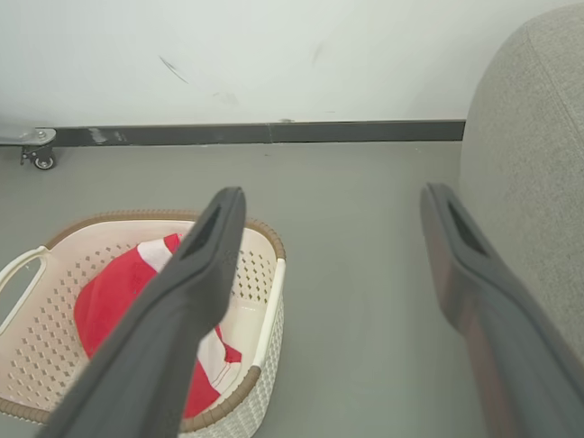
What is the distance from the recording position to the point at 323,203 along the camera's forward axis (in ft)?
2.42

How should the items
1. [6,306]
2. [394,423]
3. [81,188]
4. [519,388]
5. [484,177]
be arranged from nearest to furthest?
[519,388]
[484,177]
[394,423]
[6,306]
[81,188]

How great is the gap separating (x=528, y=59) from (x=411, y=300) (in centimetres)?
34.0

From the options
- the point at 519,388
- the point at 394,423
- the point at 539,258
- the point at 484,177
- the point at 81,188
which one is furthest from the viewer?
the point at 81,188

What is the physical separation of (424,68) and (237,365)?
524mm

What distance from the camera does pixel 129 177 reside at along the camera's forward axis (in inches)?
33.20

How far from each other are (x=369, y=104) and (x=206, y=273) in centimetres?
73.0

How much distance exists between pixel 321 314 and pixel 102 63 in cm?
57.2

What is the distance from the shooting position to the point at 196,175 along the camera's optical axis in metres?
0.83

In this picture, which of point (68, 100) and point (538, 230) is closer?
point (538, 230)

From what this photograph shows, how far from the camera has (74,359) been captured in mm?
561

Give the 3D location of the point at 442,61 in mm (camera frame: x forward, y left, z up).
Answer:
(685, -240, 251)

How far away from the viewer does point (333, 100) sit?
0.77 m

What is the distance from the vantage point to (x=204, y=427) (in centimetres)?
37.7

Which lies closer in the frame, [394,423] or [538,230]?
[538,230]

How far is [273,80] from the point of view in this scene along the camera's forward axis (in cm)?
75.4

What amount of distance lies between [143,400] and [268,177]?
74.2 cm

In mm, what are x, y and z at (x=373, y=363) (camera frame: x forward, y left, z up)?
(549, -99, -173)

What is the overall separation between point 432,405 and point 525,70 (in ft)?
1.20

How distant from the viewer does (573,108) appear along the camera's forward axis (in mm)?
297

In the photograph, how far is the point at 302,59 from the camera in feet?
2.35

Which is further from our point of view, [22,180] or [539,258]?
[22,180]

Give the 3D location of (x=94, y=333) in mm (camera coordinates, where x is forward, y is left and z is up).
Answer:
(544, 232, -134)
